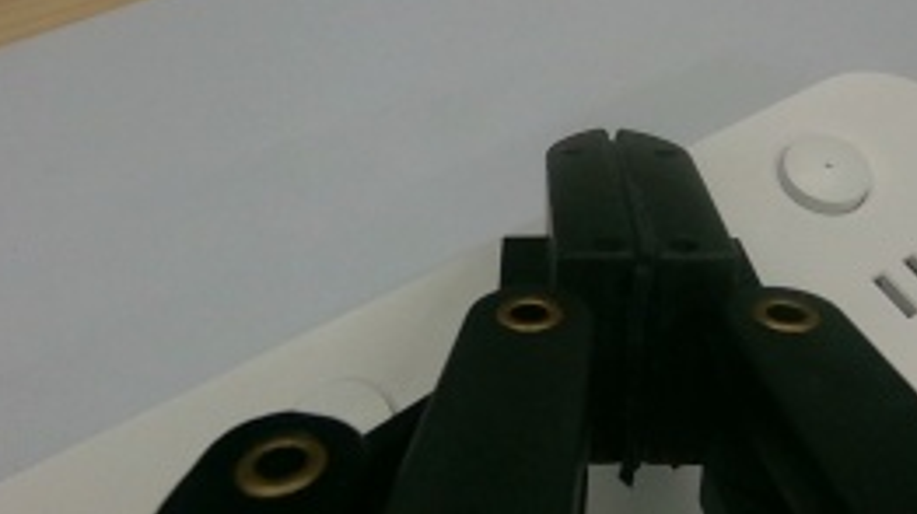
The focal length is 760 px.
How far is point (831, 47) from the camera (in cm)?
19.0
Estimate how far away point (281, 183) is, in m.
0.16
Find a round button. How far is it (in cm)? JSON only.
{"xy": [827, 173], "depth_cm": 12.4}
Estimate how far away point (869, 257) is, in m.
0.12
